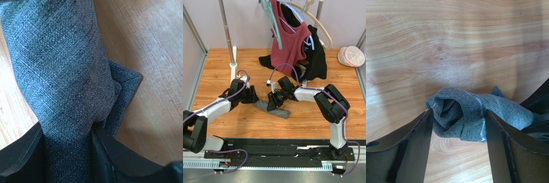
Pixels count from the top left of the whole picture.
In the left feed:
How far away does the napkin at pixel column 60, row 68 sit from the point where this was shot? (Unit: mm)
106 mm.
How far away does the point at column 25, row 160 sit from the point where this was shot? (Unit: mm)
77 mm.
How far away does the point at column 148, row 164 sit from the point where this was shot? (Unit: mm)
76 mm.
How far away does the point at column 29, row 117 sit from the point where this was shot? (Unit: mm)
194 mm.
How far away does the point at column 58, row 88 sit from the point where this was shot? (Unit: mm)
107 mm.
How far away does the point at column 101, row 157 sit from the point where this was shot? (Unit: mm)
84 mm.
